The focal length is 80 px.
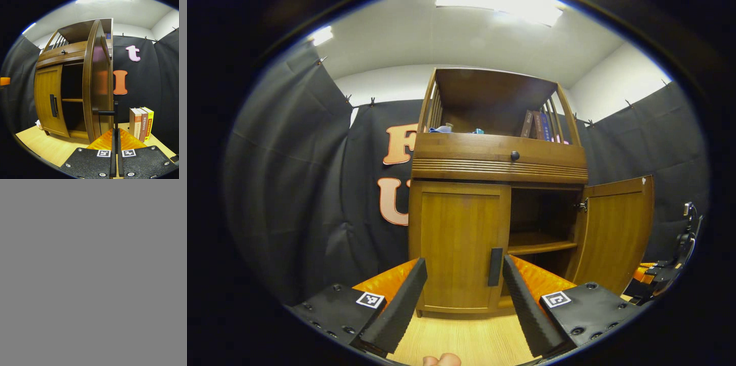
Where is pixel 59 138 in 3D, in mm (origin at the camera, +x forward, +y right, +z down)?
(529, -299, 452)

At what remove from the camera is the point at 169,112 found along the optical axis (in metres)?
0.519

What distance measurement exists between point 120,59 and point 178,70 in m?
0.749

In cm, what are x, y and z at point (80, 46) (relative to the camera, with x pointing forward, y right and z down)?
(42.0, -7.5, -29.1)

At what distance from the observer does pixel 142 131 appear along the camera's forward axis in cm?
36.1

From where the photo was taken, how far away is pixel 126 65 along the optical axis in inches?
34.53

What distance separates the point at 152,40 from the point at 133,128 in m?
1.501

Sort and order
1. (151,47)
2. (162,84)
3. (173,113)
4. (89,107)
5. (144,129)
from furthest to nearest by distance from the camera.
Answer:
(151,47) → (162,84) → (173,113) → (144,129) → (89,107)

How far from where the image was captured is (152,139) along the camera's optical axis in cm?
33.8

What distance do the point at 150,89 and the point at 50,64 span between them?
108.0cm

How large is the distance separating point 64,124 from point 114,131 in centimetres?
44.3

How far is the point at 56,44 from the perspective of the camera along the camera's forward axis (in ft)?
3.849

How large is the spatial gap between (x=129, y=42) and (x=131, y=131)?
1.291m

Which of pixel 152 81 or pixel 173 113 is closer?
pixel 173 113

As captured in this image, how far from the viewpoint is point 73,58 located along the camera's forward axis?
0.422 m

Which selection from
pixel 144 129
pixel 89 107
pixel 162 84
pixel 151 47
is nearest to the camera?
pixel 89 107

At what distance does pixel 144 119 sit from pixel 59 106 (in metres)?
0.520

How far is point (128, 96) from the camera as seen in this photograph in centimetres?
85.6

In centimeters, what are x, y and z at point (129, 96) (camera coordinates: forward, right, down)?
(85.5, 46.7, 9.4)

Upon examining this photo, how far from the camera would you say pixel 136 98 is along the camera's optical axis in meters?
0.826

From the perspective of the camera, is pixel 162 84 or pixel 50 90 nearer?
pixel 50 90

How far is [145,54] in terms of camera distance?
0.812 m

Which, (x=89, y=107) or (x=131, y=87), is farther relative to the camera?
(x=131, y=87)
